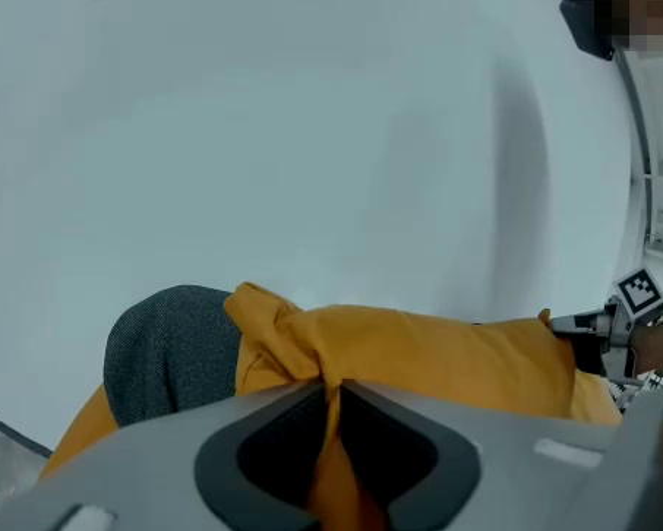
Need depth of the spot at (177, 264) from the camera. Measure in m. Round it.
0.20

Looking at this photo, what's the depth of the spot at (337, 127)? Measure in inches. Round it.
9

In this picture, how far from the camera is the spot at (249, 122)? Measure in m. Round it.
0.19

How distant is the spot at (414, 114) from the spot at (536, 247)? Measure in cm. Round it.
38

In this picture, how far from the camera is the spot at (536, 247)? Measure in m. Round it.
0.36

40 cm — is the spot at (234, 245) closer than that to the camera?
yes

